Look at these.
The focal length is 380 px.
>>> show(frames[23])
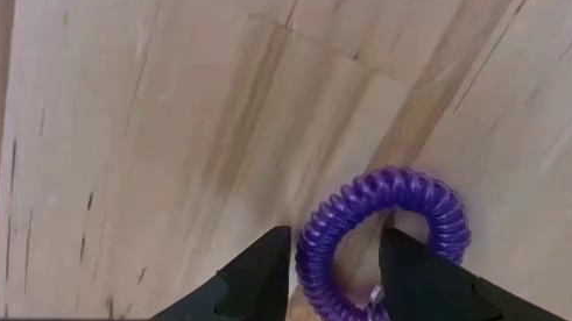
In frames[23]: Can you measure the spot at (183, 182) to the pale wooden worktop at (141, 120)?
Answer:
18 mm
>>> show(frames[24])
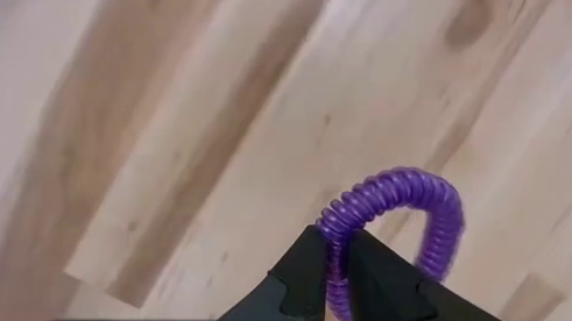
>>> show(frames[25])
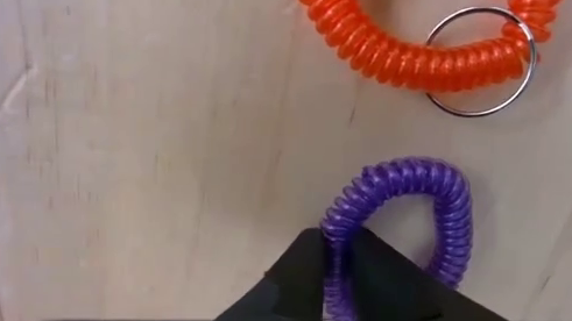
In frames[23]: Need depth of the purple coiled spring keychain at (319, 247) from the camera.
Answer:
95 mm
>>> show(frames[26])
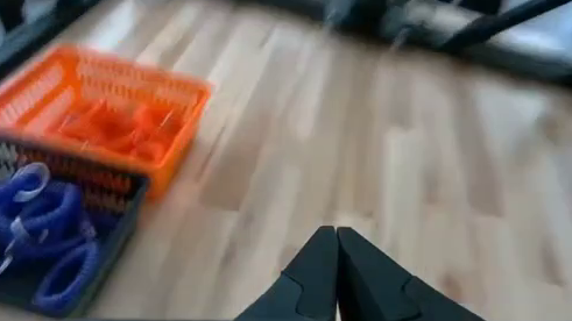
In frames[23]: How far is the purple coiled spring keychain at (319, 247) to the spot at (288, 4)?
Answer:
57 mm
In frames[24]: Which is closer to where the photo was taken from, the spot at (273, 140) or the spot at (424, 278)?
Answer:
the spot at (424, 278)
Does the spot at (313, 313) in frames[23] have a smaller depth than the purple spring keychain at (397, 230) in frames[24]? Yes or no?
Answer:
yes
